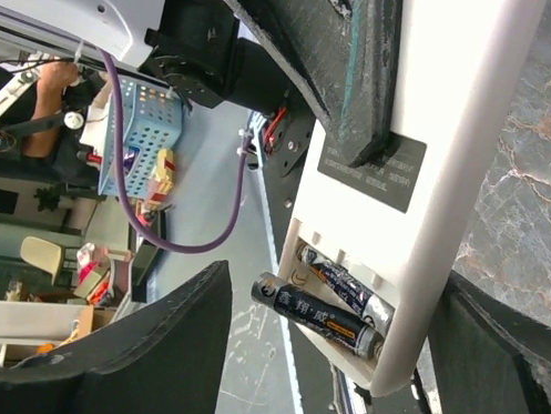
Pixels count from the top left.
Question: Tell me how far into the scene the spot at (101, 269) sits, measured from the camera.
Answer: 11.6 feet

Question: Can you tell how far the spot at (53, 228) is from the camera?
Answer: 19.3 feet

Question: How far does the spot at (358, 88) lie from the point of view of this shot?
Answer: 0.4 feet

Question: Which is nearer in depth, the spot at (94, 111) or the spot at (368, 124)?
Answer: the spot at (368, 124)

Question: Is the gap between the camera and the spot at (81, 125) smaller than 10 feet? Return a boolean.
Answer: true

Question: How far is it from the spot at (368, 124) over to the spot at (81, 125)?
Answer: 4.4 feet

Question: What distance is the spot at (299, 215) from the camera at?
Answer: 0.5 feet

